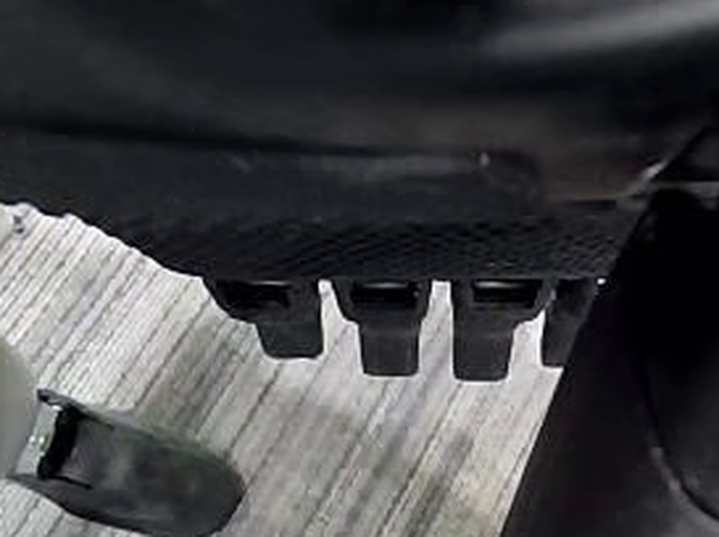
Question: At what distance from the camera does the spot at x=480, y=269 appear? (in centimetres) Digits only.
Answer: 9.9

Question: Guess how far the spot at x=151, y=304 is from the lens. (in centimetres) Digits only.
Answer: 53.2

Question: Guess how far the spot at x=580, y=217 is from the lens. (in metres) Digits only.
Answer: 0.082

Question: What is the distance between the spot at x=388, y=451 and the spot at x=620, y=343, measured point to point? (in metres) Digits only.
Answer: 0.478

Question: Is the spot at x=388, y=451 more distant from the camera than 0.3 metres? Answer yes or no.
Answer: yes

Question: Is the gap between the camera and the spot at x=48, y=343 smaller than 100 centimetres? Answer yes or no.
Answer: yes

